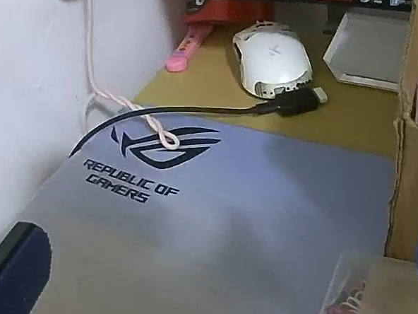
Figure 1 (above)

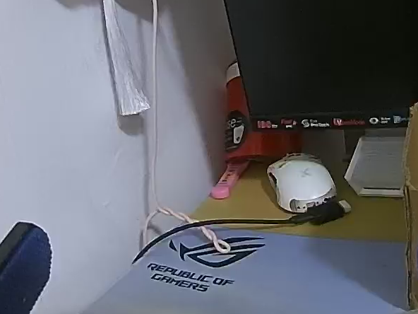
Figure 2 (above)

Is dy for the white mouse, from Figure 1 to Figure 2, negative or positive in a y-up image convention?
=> Negative.
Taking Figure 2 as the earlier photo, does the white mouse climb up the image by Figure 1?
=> Yes.
